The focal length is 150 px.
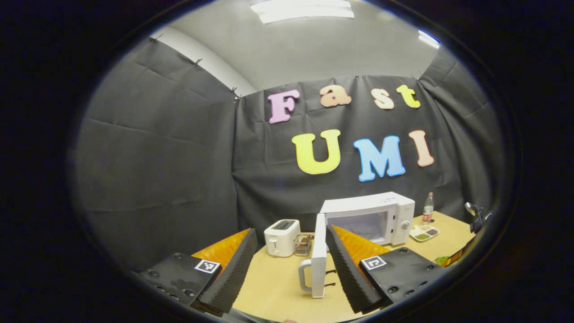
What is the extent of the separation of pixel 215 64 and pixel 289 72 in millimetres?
1382

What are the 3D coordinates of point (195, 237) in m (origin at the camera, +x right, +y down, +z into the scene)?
(-0.549, 0.496, 0.619)

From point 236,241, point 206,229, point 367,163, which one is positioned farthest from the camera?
point 367,163

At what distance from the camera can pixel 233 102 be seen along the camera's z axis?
1.277m

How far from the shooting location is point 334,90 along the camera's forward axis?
106.6 centimetres

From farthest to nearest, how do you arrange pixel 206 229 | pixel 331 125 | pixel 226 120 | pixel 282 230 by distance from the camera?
pixel 226 120, pixel 331 125, pixel 206 229, pixel 282 230

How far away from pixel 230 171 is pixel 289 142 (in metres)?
0.528

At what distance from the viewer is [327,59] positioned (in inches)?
70.11

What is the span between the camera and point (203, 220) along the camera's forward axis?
2.376 feet

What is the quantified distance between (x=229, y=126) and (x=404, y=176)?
149.8 cm

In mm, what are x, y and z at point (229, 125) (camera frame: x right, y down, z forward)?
(-520, -388, 1173)

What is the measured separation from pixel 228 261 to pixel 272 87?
157.5 cm

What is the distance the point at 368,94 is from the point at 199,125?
1389 mm

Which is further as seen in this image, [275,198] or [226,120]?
[226,120]

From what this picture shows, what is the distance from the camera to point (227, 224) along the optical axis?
0.881 metres

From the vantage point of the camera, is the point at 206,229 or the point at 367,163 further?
the point at 367,163

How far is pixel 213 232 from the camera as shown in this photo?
2.460 ft

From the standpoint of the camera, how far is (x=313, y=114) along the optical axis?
3.529ft

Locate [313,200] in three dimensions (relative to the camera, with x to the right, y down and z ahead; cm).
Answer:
(17.6, 28.3, 93.0)

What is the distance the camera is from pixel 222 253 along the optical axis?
0.086 m

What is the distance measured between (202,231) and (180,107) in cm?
93.6

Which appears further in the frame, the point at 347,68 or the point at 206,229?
the point at 347,68

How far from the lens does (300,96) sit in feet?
3.801
